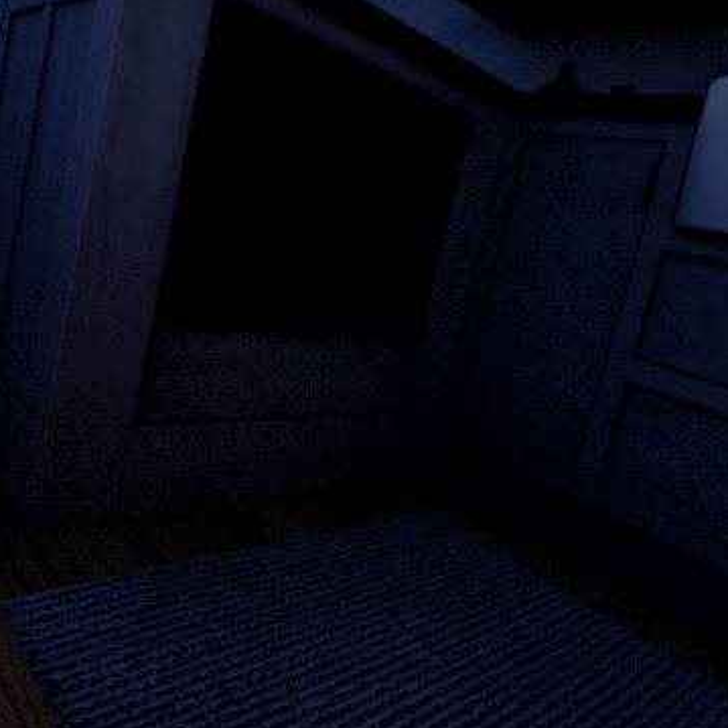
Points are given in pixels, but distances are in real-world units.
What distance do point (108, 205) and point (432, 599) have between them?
875mm

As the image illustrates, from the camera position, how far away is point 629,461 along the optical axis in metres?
1.39

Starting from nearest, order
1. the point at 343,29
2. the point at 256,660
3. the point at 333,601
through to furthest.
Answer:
1. the point at 256,660
2. the point at 333,601
3. the point at 343,29

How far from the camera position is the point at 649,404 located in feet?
4.45

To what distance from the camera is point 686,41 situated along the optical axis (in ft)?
6.52

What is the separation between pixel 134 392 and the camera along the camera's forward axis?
119 centimetres

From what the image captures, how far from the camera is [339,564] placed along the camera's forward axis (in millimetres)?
1253

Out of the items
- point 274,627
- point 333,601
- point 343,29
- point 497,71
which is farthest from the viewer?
point 497,71

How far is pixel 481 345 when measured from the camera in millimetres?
1690

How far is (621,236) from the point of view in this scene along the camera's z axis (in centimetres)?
141

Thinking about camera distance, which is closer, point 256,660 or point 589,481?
point 256,660

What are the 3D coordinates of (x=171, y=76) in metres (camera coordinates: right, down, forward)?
(-0.31, -0.47, 1.06)

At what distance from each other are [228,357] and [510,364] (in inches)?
27.9

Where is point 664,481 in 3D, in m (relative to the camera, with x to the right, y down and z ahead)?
(0.63, 0.24, 1.34)

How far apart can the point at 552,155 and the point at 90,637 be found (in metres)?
1.35

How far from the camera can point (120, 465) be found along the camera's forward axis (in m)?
1.22

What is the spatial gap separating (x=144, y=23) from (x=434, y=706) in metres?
1.10

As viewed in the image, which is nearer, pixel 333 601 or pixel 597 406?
pixel 333 601

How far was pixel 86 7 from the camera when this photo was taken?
1102mm

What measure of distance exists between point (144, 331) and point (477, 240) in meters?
0.89

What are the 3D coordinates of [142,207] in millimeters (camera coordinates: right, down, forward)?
(-364, -263, 1096)

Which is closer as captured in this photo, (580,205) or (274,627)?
(274,627)

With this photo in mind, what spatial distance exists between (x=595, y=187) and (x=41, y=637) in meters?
1.34
